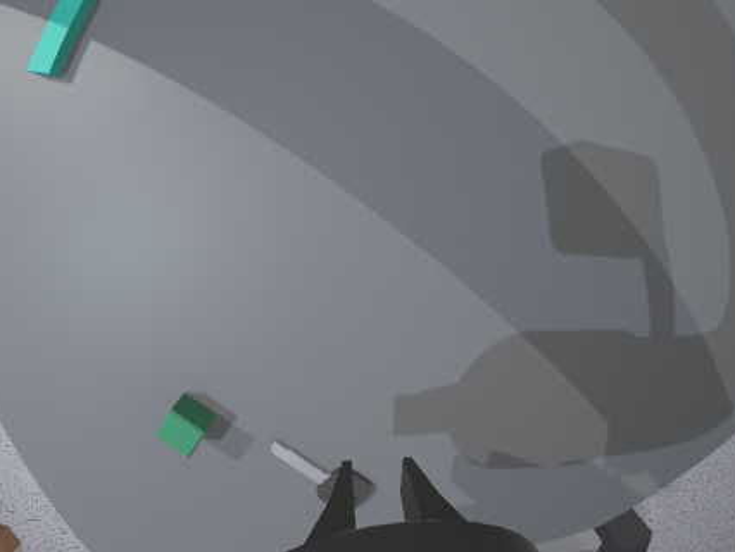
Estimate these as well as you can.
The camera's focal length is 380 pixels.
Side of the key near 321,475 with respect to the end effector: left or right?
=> left
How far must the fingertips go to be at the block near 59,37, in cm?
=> 22.9
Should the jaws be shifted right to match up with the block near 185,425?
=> Nope.
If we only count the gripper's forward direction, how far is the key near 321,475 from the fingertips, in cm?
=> 4.6
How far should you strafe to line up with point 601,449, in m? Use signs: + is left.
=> -0.139
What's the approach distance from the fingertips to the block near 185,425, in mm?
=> 31
